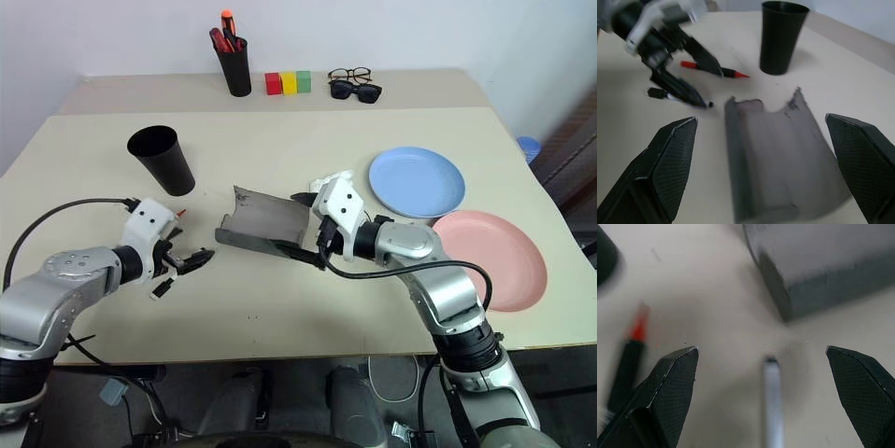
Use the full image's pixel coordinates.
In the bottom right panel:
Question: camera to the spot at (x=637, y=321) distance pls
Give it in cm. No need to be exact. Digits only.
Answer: 13

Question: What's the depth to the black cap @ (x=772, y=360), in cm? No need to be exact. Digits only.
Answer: 12

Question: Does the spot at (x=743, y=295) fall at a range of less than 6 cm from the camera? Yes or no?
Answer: no

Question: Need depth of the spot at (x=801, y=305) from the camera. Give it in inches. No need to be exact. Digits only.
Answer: 5

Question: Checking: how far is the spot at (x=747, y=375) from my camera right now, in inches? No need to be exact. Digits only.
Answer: 5

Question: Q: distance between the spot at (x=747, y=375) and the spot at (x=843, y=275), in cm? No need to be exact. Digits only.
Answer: 8

